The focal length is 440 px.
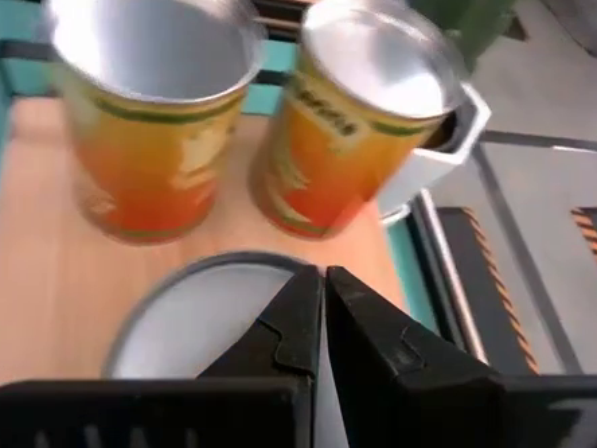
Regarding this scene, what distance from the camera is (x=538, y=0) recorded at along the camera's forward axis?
9.120ft

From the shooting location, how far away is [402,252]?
0.412 metres

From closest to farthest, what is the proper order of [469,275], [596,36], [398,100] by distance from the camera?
[398,100], [469,275], [596,36]

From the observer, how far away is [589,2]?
9.487 ft

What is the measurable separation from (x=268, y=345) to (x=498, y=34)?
0.288m

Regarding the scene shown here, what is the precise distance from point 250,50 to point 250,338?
11.2 centimetres

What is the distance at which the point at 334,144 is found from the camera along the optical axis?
17.1 centimetres

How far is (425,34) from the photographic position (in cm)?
18.4

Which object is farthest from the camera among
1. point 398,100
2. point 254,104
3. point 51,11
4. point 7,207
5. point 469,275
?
point 469,275

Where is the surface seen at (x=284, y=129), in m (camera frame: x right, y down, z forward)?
(-0.006, -0.040, 0.187)

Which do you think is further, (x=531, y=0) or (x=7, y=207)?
(x=531, y=0)

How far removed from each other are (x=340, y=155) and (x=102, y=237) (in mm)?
115

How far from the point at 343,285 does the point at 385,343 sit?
2.5 cm

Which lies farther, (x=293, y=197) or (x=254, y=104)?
(x=254, y=104)

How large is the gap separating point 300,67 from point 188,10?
44 mm

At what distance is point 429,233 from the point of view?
0.429 meters

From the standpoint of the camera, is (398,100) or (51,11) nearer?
(51,11)

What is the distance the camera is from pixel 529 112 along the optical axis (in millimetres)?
2117

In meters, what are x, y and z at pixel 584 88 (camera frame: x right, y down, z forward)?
(1.559, -0.741, 2.391)

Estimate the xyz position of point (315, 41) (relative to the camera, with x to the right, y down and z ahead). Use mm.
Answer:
(6, -67, 159)

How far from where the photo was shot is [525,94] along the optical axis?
2188 millimetres

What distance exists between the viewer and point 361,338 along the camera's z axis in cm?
7.2

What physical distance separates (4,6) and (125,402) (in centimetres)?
53.1
